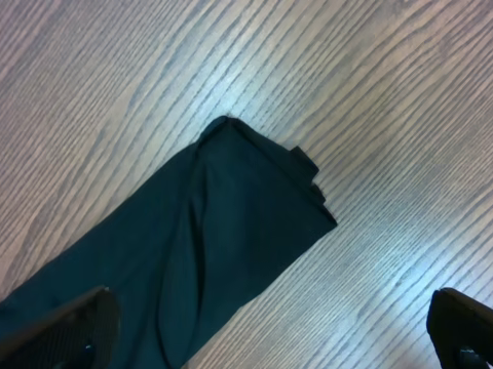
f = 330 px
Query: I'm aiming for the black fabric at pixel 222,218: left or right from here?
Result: left
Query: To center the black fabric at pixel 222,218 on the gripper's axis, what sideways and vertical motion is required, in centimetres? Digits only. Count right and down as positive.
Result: (-5, 8)
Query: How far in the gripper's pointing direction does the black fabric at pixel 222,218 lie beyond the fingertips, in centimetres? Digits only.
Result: 18
